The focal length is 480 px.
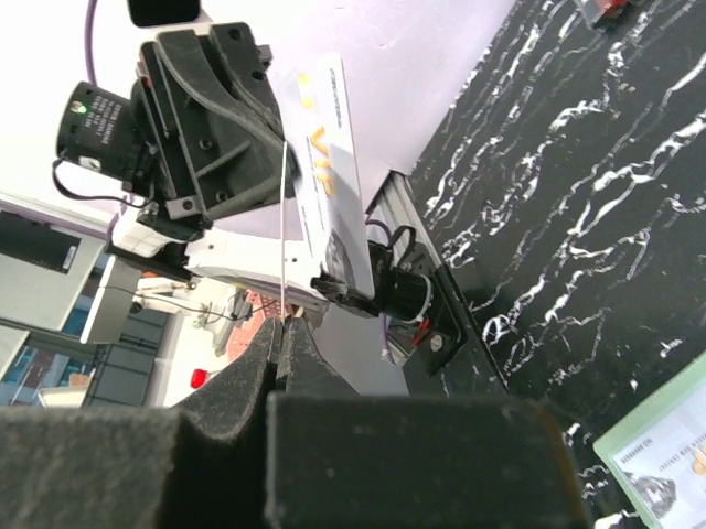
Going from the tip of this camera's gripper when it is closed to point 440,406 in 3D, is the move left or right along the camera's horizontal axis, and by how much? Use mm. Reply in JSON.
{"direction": "right", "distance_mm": 28}

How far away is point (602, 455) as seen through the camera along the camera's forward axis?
345mm

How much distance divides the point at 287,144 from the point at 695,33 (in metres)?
0.390

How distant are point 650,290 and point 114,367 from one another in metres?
2.743

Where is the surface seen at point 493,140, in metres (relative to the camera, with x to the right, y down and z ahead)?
(0.172, -0.154, 0.612)

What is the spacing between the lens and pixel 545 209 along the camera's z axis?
0.490 meters

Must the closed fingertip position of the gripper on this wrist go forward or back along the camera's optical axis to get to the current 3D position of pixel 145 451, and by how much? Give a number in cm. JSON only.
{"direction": "back", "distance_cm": 11.7}

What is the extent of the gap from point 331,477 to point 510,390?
0.458m

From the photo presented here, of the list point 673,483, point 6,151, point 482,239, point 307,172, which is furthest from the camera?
point 6,151

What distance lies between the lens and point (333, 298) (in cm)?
56.3

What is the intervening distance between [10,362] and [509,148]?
3.108 metres

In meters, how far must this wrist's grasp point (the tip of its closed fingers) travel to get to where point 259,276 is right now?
0.446

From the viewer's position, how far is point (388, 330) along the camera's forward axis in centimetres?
68.9

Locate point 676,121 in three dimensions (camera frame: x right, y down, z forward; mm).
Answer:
(249, -110, 393)

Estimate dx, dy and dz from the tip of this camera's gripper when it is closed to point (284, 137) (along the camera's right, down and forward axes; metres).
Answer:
(-0.007, -0.073, 0.052)

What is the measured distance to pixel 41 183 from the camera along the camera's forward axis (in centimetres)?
76.0

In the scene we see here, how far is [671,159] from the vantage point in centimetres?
38.6

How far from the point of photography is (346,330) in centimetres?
82.7

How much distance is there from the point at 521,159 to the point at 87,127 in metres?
0.438

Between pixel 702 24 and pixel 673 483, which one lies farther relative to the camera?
pixel 702 24

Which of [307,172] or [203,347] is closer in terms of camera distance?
[307,172]

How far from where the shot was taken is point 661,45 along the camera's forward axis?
43.0 centimetres

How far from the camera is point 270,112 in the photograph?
21.7cm

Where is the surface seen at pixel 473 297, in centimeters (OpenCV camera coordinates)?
(13.2, 3.6, 54.6)

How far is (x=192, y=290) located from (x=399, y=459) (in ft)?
5.350

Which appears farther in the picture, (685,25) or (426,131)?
(426,131)

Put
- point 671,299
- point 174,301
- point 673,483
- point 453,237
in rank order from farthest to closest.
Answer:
point 174,301, point 453,237, point 671,299, point 673,483
